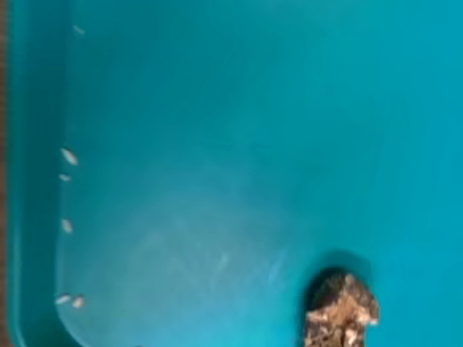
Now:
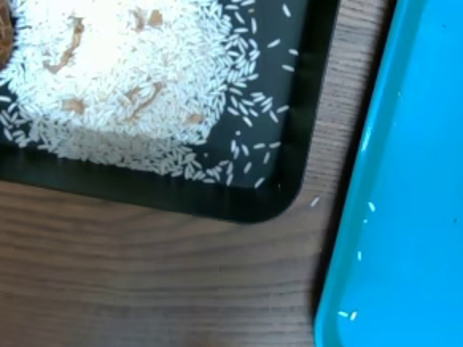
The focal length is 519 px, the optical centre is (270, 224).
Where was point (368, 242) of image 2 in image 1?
[77, 206]
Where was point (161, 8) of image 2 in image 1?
out of view
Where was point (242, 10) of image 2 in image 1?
out of view
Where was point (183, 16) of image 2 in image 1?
out of view
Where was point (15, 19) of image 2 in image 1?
out of view
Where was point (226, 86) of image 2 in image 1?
out of view
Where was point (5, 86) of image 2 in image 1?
out of view
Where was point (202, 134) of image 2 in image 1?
out of view
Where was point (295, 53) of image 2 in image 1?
out of view
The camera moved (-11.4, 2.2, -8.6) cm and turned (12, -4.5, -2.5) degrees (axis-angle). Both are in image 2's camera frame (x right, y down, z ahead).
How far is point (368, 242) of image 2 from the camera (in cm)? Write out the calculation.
Same point in image 1: (77, 206)
Lens distortion: small
Corrected for the turn = (77, 206) rotated by (-12, 4.5, 2.5) degrees = (119, 307)
Shift in x = 119 − 368 = -249 px
Pixels from centre = 119 − 270 = -151 px
Depth = (focal length × move right − pixels from centre × move ahead) ÷ shift = (519 × (-11.4) − (-151) × (-8.6)) ÷ (-249) = (-5916.6 − 1298.6) ÷ (-249) = -7215.2 ÷ (-249) = 29.0 cm
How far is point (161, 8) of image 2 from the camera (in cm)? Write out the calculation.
Same point in image 1: out of view, so can't triangulate
Estimated depth ≈ 25.0 cm
